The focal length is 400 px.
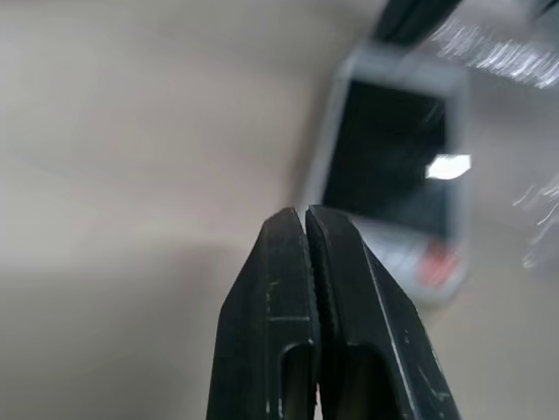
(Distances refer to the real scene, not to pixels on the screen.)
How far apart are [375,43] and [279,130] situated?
9.6cm

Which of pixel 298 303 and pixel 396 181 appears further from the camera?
pixel 396 181

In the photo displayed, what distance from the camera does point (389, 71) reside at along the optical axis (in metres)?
0.22

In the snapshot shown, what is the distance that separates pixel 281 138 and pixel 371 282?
0.12 meters

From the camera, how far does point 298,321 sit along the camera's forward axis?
0.06m

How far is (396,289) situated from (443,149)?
14.5 centimetres

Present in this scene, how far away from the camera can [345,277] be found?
0.218 feet

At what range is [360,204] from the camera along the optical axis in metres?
0.16

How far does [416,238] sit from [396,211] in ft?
0.04

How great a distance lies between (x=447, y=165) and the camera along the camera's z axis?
7.37 inches

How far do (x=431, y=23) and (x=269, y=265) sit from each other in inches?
7.64

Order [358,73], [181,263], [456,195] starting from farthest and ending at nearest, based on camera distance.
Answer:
[358,73], [456,195], [181,263]

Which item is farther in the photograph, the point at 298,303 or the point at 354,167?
the point at 354,167

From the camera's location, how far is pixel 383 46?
0.732ft

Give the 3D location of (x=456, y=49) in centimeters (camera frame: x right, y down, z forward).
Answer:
(11.5, -10.5, 26.1)

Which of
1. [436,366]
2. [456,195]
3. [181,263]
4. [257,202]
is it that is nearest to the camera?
[436,366]

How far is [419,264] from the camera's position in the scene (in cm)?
15.2

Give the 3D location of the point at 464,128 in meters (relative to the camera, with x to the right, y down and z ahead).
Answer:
(0.097, -0.043, 0.210)

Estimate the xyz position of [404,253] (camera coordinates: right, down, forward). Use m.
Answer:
(0.047, 0.016, 0.153)

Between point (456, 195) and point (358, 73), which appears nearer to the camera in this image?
point (456, 195)

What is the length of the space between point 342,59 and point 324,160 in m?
0.08

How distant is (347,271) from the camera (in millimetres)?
68

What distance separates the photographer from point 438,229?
16.4cm
